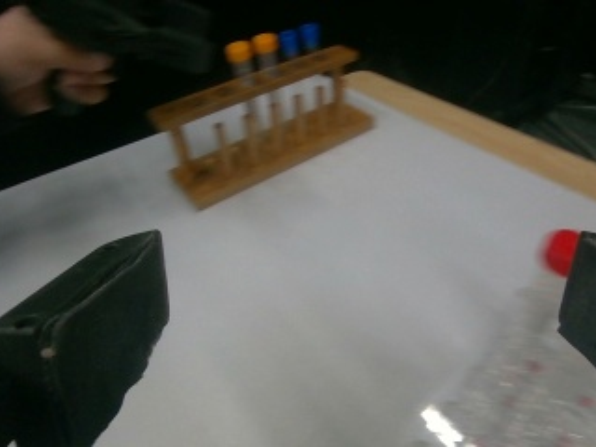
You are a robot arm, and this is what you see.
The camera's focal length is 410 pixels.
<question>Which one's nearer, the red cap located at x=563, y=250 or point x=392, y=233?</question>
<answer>red cap located at x=563, y=250</answer>
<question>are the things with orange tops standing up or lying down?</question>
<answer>standing upright</answer>
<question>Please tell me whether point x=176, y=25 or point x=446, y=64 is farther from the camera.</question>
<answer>point x=446, y=64</answer>
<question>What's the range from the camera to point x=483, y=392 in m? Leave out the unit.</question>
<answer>0.248</answer>
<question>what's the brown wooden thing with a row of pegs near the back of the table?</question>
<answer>it's a wooden test tube rack.</answer>
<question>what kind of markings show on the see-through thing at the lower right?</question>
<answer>it has small reddish spots scattered over it.</answer>
